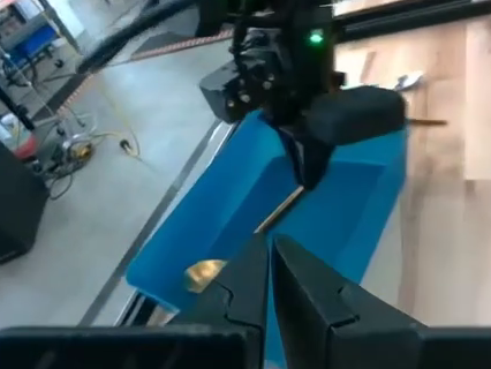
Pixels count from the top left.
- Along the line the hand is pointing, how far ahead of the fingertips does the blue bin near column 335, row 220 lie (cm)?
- around 24.2 centimeters
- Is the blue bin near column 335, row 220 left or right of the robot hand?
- right
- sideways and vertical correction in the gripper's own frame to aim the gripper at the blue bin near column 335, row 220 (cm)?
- 9.0 centimeters right and 10.7 centimeters down
